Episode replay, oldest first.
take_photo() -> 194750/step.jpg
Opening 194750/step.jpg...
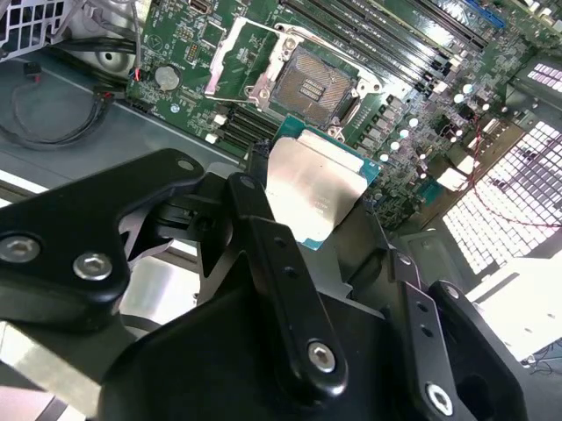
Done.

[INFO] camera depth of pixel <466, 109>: 30 cm.
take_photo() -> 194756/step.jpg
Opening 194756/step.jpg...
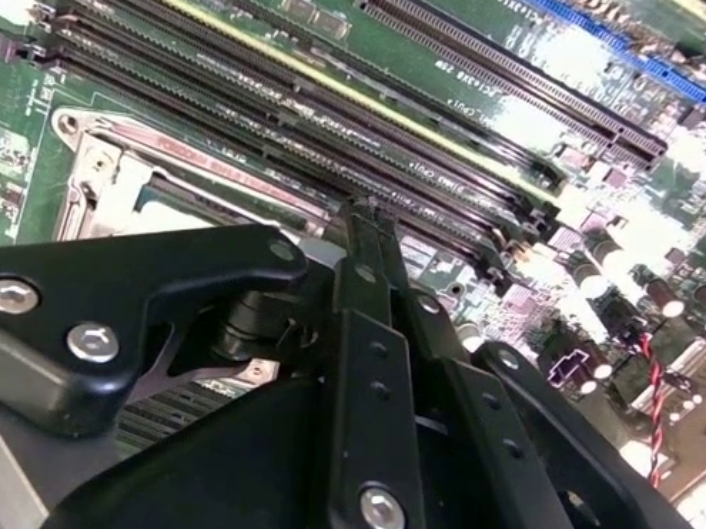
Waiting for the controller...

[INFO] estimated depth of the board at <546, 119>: 16 cm.
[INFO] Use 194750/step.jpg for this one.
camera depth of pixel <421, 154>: 32 cm.
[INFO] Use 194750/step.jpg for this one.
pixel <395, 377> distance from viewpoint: 7 cm.
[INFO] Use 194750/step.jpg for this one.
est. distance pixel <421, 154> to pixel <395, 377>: 28 cm.
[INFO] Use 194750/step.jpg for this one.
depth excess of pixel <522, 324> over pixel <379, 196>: 18 cm.
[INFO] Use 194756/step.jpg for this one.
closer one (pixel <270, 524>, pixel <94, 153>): Pixel <270, 524>.
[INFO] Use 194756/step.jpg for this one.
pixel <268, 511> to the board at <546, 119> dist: 13 cm.
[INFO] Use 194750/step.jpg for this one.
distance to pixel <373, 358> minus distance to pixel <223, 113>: -22 cm.
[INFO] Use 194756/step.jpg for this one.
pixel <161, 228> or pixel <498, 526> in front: Pixel <498, 526>.
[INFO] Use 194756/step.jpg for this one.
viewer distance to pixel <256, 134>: 16 cm.
